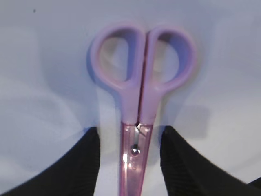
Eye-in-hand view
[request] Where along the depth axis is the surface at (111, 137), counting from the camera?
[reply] 12.2 cm
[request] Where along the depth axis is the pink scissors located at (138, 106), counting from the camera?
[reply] 11.1 cm
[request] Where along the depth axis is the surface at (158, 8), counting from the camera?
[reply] 9.8 cm
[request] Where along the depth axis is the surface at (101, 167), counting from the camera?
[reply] 13.0 cm
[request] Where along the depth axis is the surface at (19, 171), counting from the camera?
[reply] 12.7 cm
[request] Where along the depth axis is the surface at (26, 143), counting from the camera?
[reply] 12.1 cm
